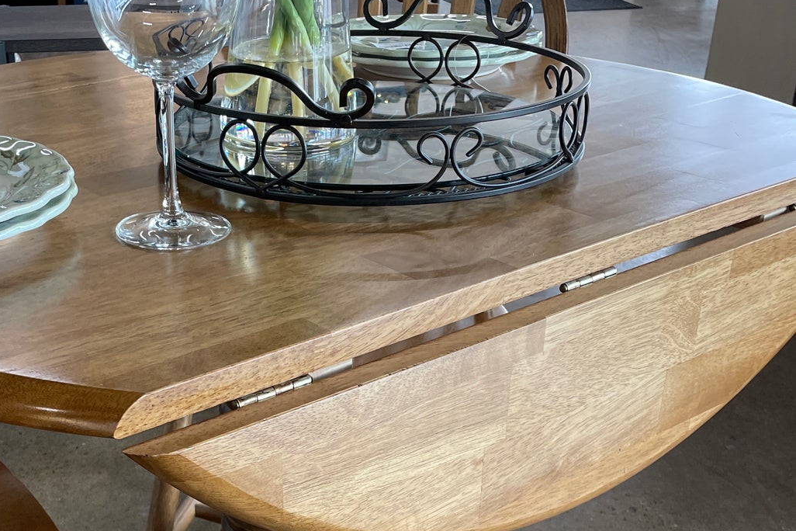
So how far away from us is the black metal stand at pixel (392, 115) in this picture? Roughly is fine.
Answer: 124 cm
what is distance of the wine glass to the camera
Roughly is fine.
Answer: 100 cm
From the camera, how far is the clear glass vase? Roughly is fine.
Answer: 116 cm
Not the pixel distance, the real one: how far is the wine glass at pixel (164, 16) from the clear glass vase at pixel (292, 29)? Roughly is fine.
Answer: 18 cm
What's the as-the-crow-flies distance from point (305, 213) to the black metal stand at pixel (392, 115)? Roughly is fine.
Answer: 18 cm
